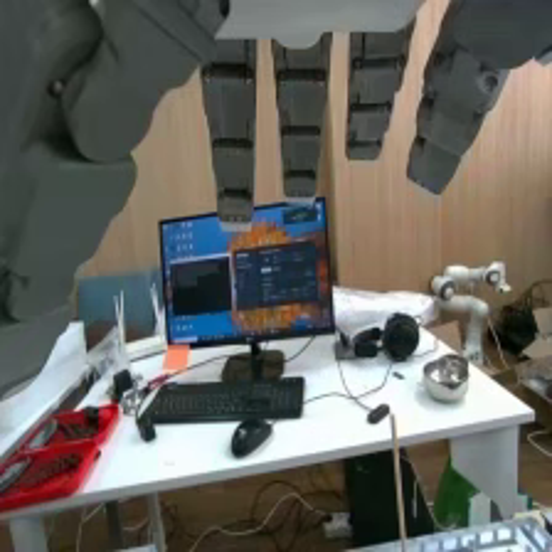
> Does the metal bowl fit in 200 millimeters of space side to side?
yes
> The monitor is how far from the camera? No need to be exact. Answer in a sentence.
The scene depth at the monitor is 1075 millimeters.
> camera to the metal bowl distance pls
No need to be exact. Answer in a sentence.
The image puts the metal bowl at a depth of 835 millimeters.
